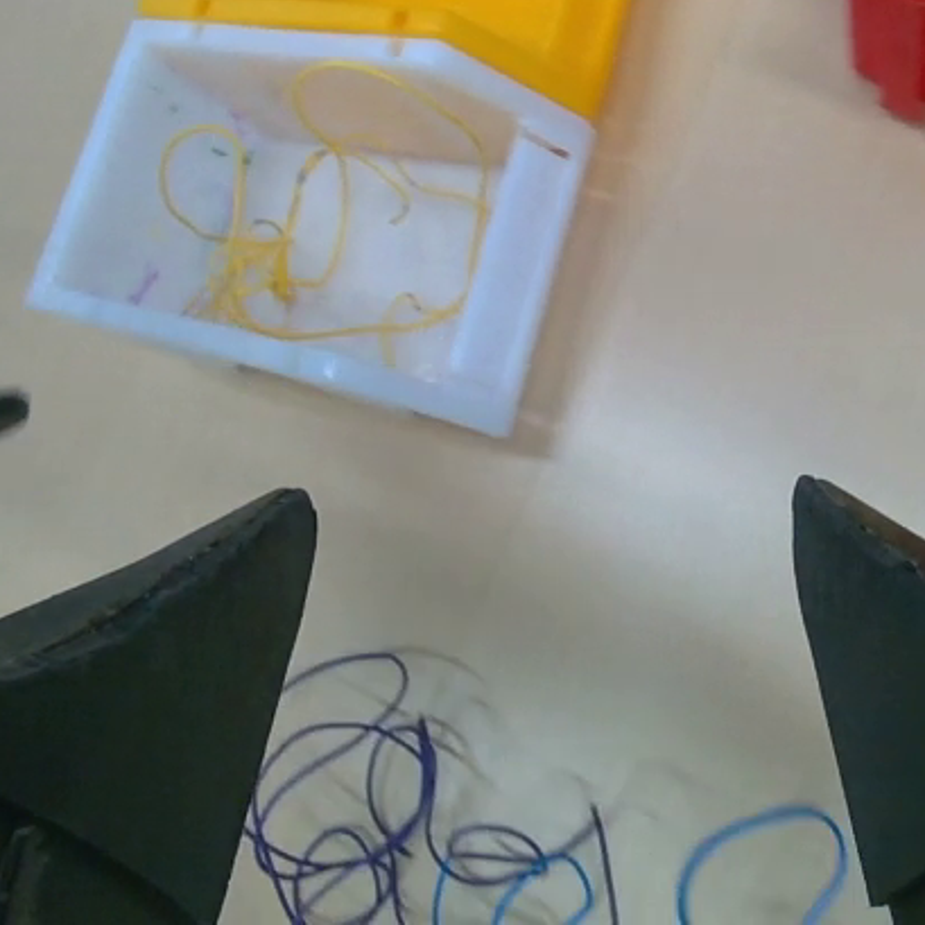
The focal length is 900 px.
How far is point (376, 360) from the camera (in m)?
0.362
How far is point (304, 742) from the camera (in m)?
0.339
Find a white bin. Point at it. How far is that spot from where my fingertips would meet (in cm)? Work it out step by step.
Where the fingertips would meet: at (549, 504), depth: about 14.9 cm
White bin: at (120, 268), depth: about 34.9 cm
Forward = object depth - fingertip depth = 34.9 - 14.9 = 20.0 cm
Right of the fingertips: about -17.6 cm
Down from the fingertips: about -6.7 cm
Distance = sqrt(forward^2 + right^2 + down^2) = sqrt(20.0^2 + (-17.6)^2 + (-6.7)^2) = 27.5 cm
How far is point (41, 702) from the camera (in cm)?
7.5
